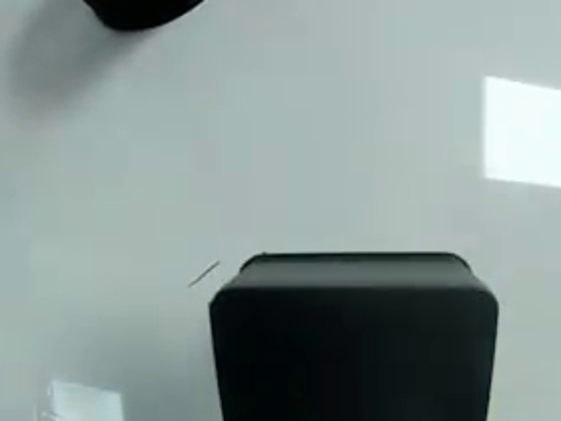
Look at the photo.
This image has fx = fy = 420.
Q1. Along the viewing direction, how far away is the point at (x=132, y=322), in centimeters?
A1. Close to 17.4 cm.

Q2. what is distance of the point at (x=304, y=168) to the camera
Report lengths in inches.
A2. 6.6 in or so.

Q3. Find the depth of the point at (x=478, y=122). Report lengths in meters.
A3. 0.158 m or so.

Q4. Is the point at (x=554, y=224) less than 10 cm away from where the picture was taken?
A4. No.

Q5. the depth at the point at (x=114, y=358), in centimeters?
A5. 17.4 cm, roughly.

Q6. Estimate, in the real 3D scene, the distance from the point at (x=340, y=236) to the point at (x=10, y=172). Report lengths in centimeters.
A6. About 18.1 cm apart.

